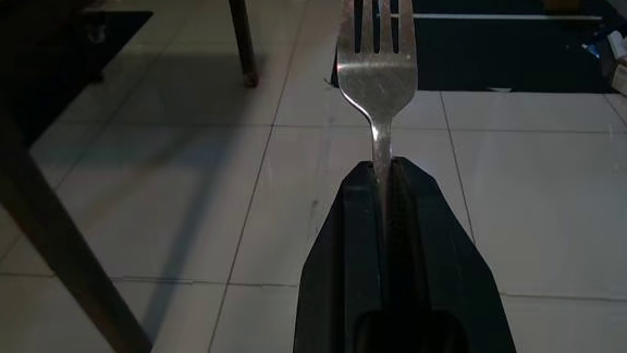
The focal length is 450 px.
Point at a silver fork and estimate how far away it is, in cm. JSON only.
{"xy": [377, 80], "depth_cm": 12.0}
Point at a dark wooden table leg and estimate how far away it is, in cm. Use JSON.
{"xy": [13, 178], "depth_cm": 53.0}
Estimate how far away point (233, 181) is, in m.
1.173
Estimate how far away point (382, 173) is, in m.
0.100
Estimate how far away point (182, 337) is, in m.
0.859
